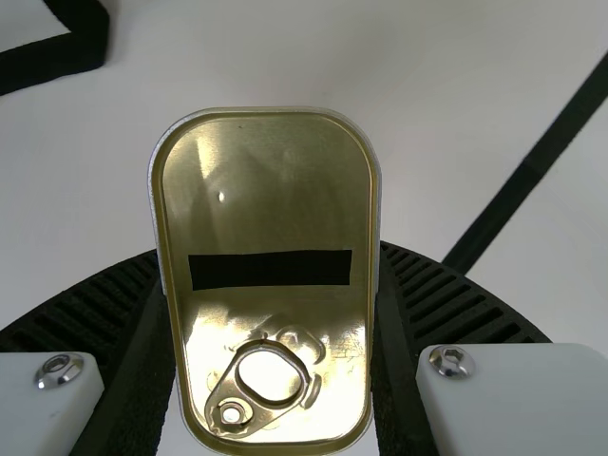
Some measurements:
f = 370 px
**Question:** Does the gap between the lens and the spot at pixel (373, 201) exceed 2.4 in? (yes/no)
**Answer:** yes

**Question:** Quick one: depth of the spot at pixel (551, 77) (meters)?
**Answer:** 0.247 m

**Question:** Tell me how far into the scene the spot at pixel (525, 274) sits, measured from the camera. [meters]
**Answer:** 0.260 m

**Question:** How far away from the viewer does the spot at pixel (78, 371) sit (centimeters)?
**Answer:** 6.3 cm

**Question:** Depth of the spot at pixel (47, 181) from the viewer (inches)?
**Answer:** 9.7 in

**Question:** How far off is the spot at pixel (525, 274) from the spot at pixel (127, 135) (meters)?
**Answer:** 0.288 m

